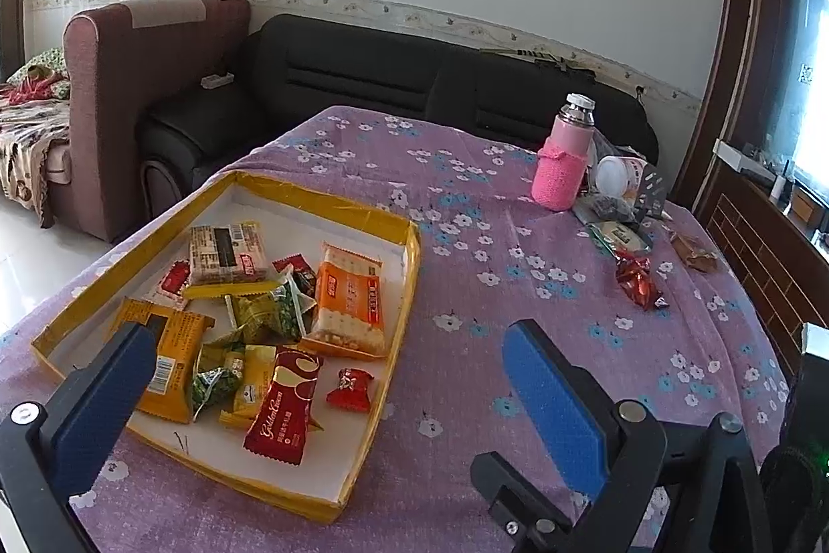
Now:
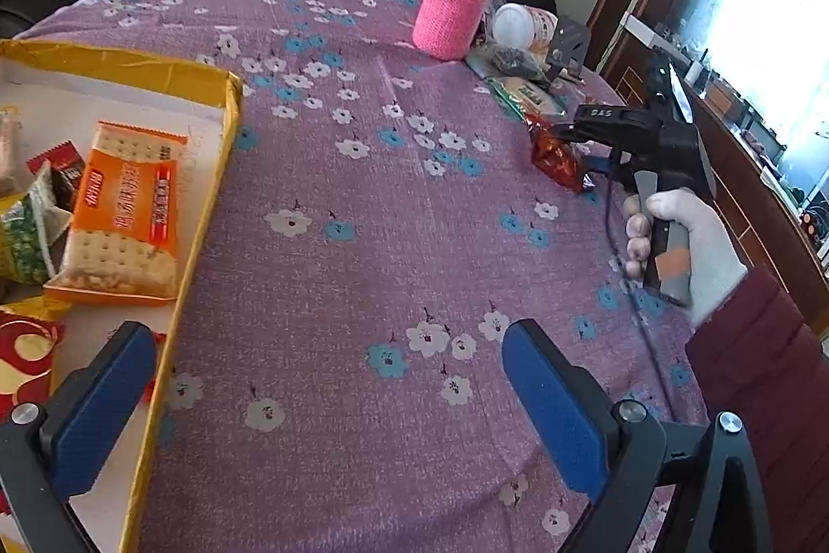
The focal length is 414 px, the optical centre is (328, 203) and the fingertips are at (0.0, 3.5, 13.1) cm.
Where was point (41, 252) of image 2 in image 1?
[296, 318]
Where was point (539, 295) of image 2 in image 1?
[614, 380]
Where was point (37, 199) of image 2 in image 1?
[292, 287]
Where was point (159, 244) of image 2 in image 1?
[374, 324]
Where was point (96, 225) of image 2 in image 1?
[335, 307]
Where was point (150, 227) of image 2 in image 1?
[367, 314]
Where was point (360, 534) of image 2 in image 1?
[483, 500]
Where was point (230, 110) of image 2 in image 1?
[413, 248]
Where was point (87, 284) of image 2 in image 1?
[331, 340]
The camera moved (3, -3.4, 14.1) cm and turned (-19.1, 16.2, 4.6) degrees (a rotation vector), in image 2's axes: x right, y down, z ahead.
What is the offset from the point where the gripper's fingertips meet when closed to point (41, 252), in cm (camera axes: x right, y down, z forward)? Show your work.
Same point in image 1: (296, 318)
Lens distortion: too large to triangulate
Depth by eye ≈ 16.8 cm
Right of the camera ≈ -14.2 cm
Down from the camera ≈ 2.4 cm
From the fingertips = (right, down, depth) - fingertips = (-14.2, 2.4, 16.8) - (0.0, 3.5, 13.1) = (-14.2, -1.1, 3.7) cm
Is that point where the fingertips would close? no
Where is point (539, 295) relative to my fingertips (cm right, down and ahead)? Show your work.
Same point in image 1: (614, 380)
Lens distortion: too large to triangulate
Depth by eye ≈ 26.2 cm
Right of the camera ≈ 15.1 cm
Down from the camera ≈ 6.6 cm
From the fingertips = (right, down, depth) - fingertips = (15.1, 6.6, 26.2) - (0.0, 3.5, 13.1) = (15.1, 3.1, 13.1) cm
Is that point where the fingertips would close? no
